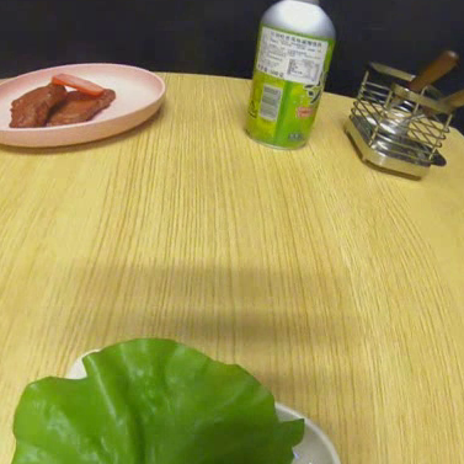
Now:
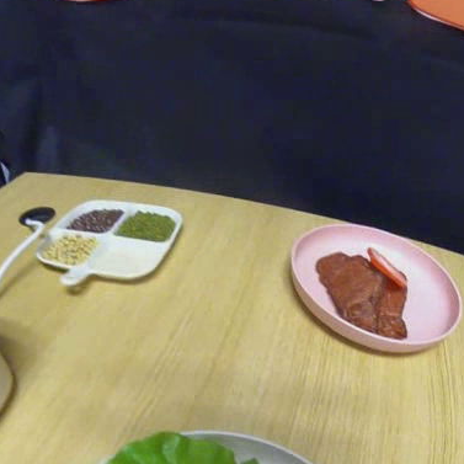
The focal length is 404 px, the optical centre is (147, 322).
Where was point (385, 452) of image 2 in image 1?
[32, 235]
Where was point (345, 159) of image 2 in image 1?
[75, 22]
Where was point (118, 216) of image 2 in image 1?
out of view
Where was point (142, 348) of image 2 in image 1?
out of view
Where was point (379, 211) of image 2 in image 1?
[123, 61]
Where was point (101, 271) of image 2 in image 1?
out of view
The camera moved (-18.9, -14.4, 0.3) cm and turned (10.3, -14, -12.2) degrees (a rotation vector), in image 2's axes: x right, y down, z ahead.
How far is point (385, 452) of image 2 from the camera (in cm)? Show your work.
Same point in image 1: (32, 235)
Lens distortion: too large to triangulate
Depth ≈ 26.5 cm
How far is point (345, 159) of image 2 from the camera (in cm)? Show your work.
Same point in image 1: (75, 22)
Lens distortion: too large to triangulate
Depth ≈ 51.6 cm
